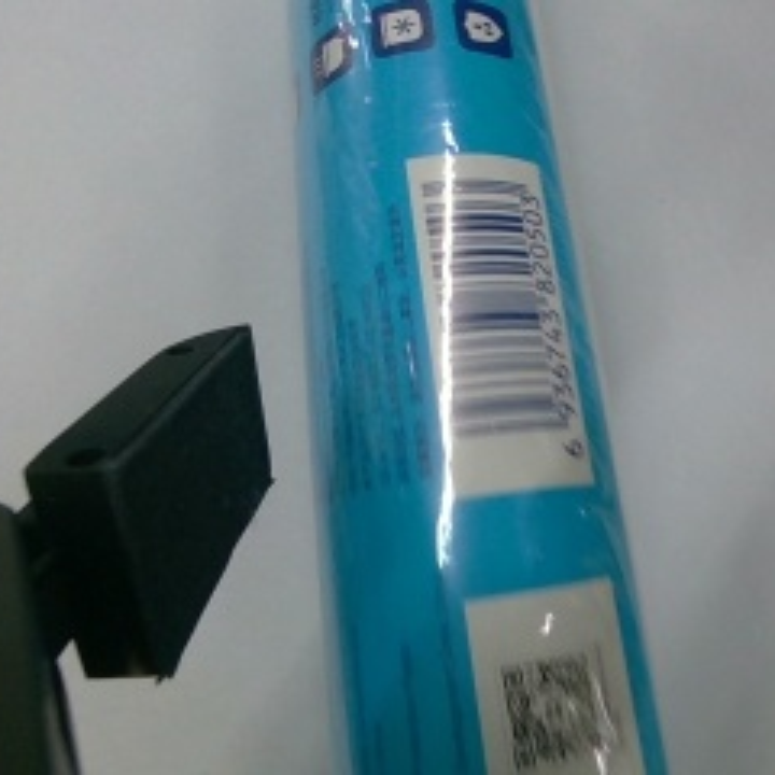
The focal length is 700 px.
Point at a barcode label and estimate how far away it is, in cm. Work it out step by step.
Location: (511, 411)
Edges: (431, 332), (562, 312)
Apparent span = sqrt((562 - 431)**2 + (332 - 312)**2) = 133 px
Real span ~ 2.3 cm
Depth = focal length * real span / apparent span = 700 * 2.3 / 133 = 12.1 cm
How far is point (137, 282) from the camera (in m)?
0.180
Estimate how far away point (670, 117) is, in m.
0.193
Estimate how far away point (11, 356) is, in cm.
17.5
